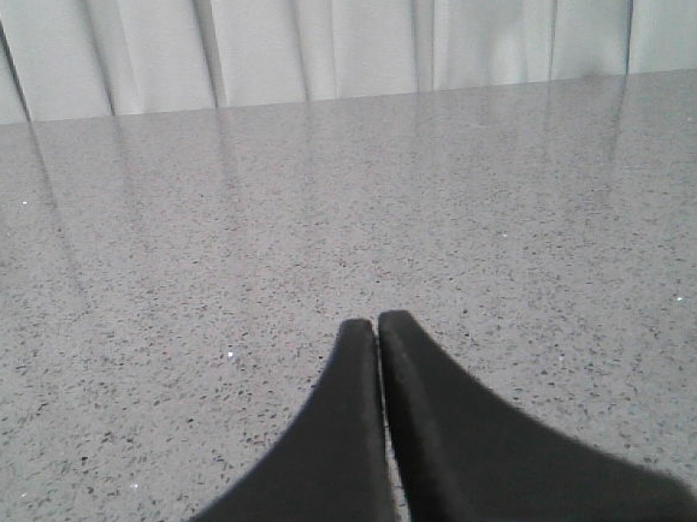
camera range to the spot at pixel column 641, row 491:
5.6 cm
depth order the spot at pixel column 335, row 265 vs the spot at pixel column 409, row 438 - farther:
the spot at pixel column 335, row 265
viewer distance to the spot at pixel column 187, row 95:
70.1 cm
Distance (the spot at pixel column 226, row 3, the spot at pixel column 335, row 265):
44.1 cm
distance to the spot at pixel column 226, row 3 minus distance to the spot at pixel column 616, row 296:
35.1 cm
the spot at pixel column 265, row 195 distance to camera:
45.1 cm
